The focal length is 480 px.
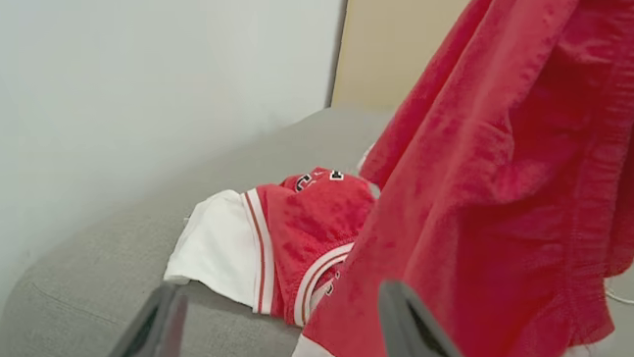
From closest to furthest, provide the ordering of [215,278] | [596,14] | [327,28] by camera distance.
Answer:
[596,14], [215,278], [327,28]

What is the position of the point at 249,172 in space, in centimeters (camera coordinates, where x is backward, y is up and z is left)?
(-71.9, 0.9, 10.2)

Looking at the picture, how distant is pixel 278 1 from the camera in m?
1.194

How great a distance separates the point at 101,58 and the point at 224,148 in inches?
17.14

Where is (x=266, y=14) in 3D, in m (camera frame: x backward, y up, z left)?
(-1.136, 0.363, 0.118)

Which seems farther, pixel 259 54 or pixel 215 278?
pixel 259 54

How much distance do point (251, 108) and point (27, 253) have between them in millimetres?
670

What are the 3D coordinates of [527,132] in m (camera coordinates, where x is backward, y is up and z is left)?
(-0.223, 0.019, -0.091)

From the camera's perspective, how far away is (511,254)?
23.1cm

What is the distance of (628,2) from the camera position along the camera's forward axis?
0.671 ft

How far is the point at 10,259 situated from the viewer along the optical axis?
0.578 m

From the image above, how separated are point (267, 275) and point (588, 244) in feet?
0.911

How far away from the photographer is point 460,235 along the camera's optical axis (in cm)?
22.4

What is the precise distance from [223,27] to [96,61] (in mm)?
351

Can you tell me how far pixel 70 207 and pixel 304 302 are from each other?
446mm

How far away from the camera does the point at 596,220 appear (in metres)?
0.219

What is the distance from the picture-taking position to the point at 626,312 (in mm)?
1202

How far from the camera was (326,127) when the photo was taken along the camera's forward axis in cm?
103.6

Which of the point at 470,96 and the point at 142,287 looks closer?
the point at 470,96

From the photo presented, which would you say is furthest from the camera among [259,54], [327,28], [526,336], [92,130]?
[327,28]

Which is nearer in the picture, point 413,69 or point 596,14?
point 596,14

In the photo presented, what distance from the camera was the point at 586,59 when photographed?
21.0 cm

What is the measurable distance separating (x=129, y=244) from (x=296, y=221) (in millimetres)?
194
